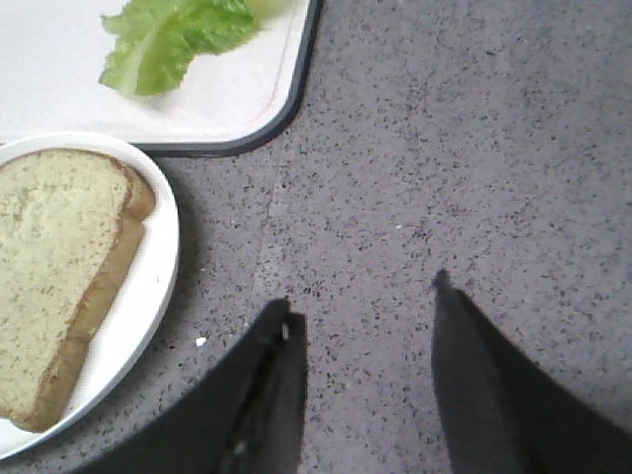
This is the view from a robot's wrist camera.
One statement says the lettuce is right of the image centre; another says it is left. Which should be accepted, the second or the first? The second
Which word, left or right, makes 'the lettuce is not to the ___ of the gripper' true from the camera's view? Right
